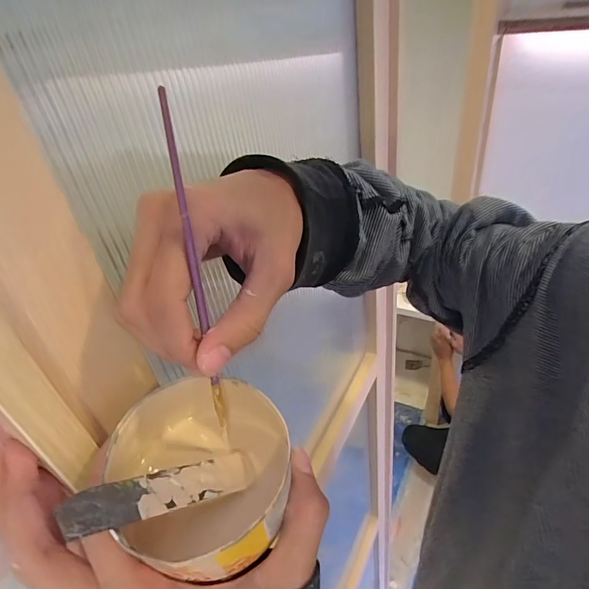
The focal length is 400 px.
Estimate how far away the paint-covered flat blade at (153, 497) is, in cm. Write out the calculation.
Edge pixels: (55, 521), (249, 468)
Actual span across the view ≈ 9.1 cm
Apparent span = sqrt((249 - 55)^2 + (521 - 468)^2) = 201 px
Distance = focal length * actual span / apparent span = 400 * 9.1 / 201 = 18.1 cm
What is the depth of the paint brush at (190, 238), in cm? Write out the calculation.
Edge pixels: (159, 85), (225, 433)
Actual span across the view ≈ 15.6 cm
Apparent span = sqrt((225 - 159)^2 + (433 - 85)^2) = 354 px
Distance = focal length * actual span / apparent span = 400 * 15.6 / 354 = 17.6 cm
